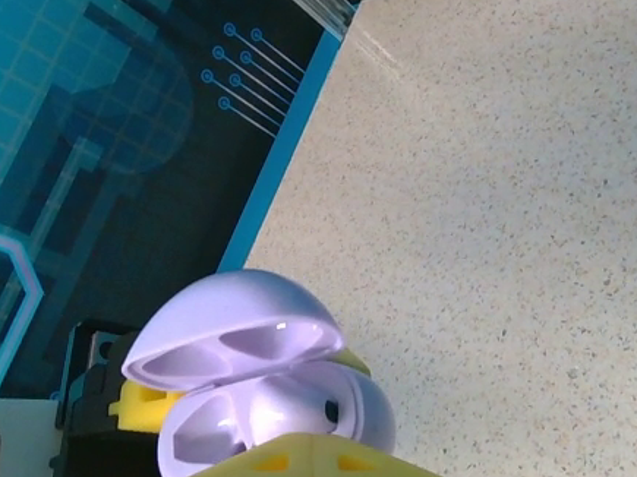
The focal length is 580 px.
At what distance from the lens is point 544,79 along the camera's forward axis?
1.767ft

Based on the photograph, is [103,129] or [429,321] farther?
[103,129]

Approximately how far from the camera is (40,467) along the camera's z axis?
0.155 m

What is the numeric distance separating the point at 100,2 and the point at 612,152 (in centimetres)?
58.9

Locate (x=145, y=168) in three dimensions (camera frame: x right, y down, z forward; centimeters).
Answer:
(-22.7, -9.1, 74.9)

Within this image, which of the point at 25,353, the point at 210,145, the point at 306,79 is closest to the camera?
the point at 25,353

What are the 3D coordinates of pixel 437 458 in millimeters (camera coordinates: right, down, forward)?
(95, 176, 456)

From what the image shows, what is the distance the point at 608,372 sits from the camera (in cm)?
39.4

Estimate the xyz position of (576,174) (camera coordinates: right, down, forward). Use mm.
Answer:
(211, -52, 474)

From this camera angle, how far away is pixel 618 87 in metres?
0.480

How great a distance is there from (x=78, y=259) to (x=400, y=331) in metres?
0.421

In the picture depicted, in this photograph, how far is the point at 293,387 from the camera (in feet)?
0.340

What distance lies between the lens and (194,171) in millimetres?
790

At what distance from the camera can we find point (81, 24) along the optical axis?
2.225ft

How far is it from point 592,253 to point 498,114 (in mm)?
183

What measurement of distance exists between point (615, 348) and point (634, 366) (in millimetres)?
17

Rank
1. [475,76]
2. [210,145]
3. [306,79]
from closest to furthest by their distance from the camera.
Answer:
[475,76] < [210,145] < [306,79]

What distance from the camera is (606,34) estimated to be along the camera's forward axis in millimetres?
510

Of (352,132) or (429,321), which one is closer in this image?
(429,321)

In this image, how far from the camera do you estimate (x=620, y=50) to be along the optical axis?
493 millimetres

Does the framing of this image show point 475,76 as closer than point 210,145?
Yes

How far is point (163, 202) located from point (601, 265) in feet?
1.787

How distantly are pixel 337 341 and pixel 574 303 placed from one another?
1.241 ft
